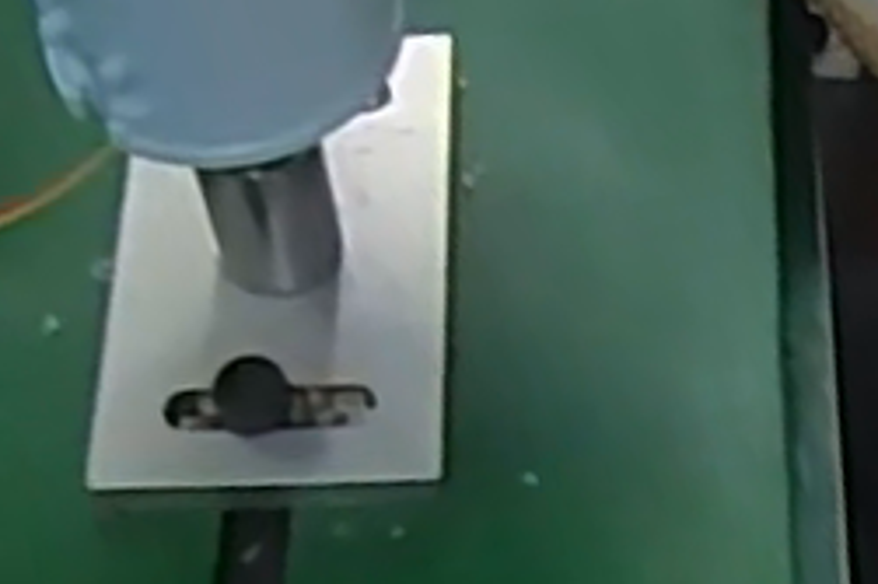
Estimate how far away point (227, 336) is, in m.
0.362
